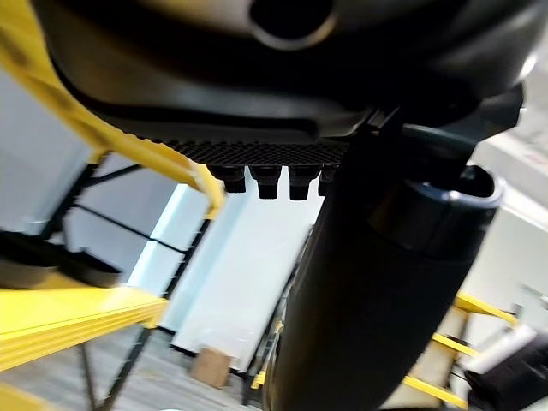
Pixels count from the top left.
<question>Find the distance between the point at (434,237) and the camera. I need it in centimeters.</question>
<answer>5 cm</answer>
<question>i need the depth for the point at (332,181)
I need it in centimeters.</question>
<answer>6 cm</answer>
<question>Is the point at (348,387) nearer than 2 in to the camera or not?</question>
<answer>nope</answer>
